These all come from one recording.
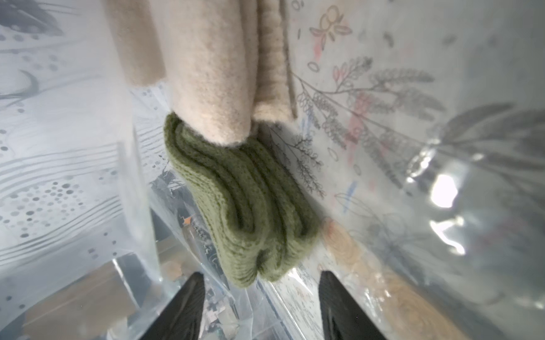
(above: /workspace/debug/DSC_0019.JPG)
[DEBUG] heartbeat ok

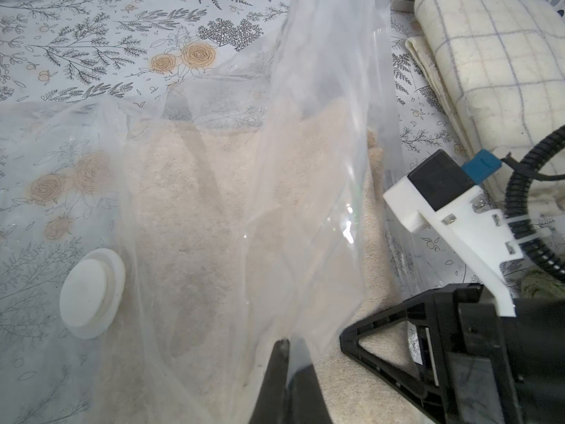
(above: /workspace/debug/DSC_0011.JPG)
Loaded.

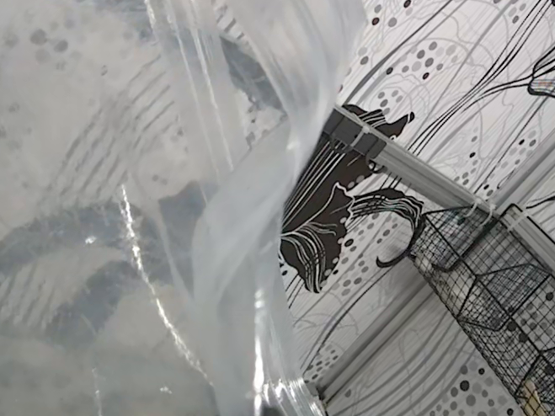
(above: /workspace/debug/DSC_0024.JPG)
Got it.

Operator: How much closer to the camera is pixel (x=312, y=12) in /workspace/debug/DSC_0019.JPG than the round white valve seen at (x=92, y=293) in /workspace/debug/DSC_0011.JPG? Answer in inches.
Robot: 4.1 inches
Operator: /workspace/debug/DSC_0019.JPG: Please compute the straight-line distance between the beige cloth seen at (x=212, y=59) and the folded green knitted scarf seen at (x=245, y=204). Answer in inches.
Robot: 2.9 inches
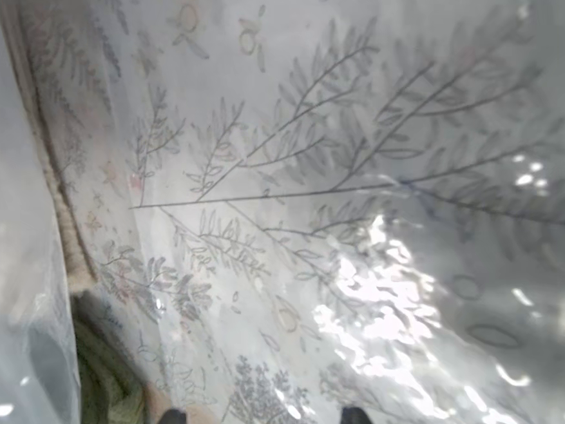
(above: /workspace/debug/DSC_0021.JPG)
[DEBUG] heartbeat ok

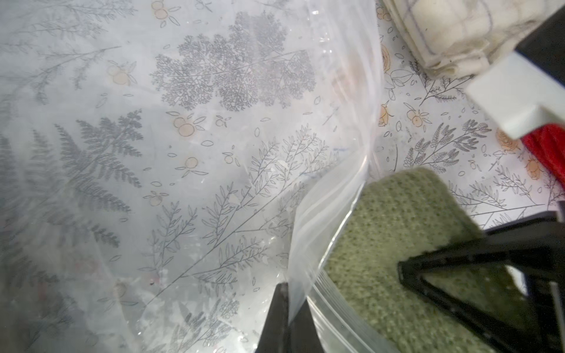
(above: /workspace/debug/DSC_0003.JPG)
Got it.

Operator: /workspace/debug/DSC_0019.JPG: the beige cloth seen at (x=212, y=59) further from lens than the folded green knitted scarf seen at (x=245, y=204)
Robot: no
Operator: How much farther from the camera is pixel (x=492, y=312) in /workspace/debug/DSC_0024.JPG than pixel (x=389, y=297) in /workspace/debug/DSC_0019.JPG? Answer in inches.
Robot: 29.1 inches
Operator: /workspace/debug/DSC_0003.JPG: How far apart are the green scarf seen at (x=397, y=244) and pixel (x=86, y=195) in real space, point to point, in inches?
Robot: 8.0 inches
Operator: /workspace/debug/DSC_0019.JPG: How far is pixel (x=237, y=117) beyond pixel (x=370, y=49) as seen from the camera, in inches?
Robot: 1.4 inches
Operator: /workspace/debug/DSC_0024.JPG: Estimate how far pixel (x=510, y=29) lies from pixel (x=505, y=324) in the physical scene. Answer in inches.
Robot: 14.8 inches
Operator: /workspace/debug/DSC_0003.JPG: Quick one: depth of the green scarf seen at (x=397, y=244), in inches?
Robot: 4.9 inches
